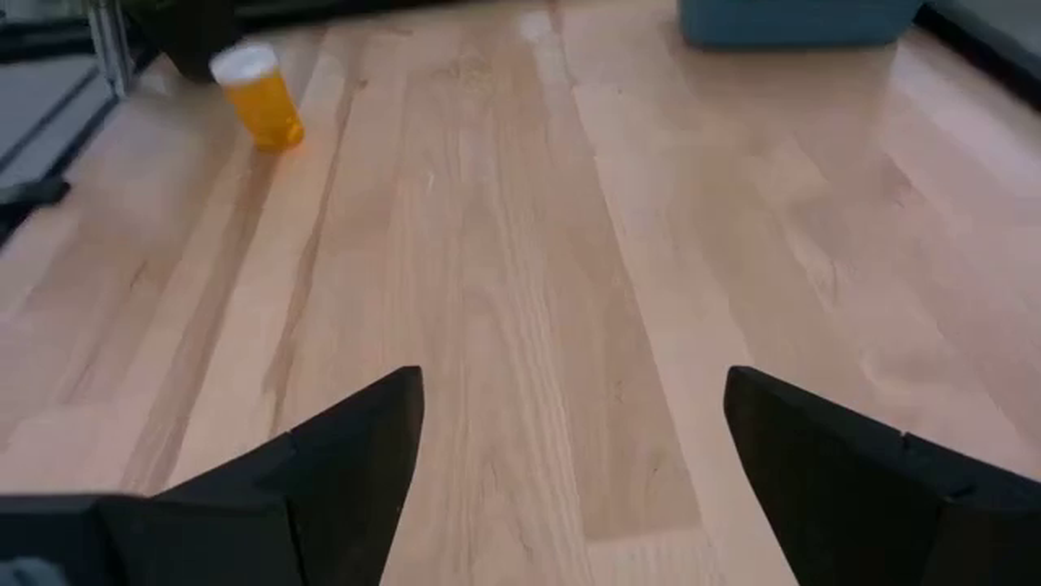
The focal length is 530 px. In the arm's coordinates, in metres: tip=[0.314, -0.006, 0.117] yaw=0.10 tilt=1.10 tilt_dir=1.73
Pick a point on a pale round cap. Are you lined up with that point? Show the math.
Pale round cap: pixel (244, 64)
Where the gripper would land if lowered straight down: (588, 562)
Offset right in the image: about -0.218 m
Offset up in the image: about 0.310 m
Image right, in the arm's axes = (cos(yaw), sin(yaw)) = (cos(0.10), sin(0.10)) = (0.995, 0.100)
Image up, in the arm's axes = (-sin(yaw), cos(yaw)) = (-0.100, 0.995)
Move = offset right * image right + offset up * image up = -0.218 * (0.995, 0.100) + 0.310 * (-0.100, 0.995) = (-0.248, 0.287) m
Target = tip + move = (0.314, -0.006) + (-0.248, 0.287) = (0.066, 0.281) m
Distance to move = sqrt((-0.248)^2 + 0.287^2) = 0.379 m
Lined up (within 0.02 m)? 0.379 >= 0.02, so no
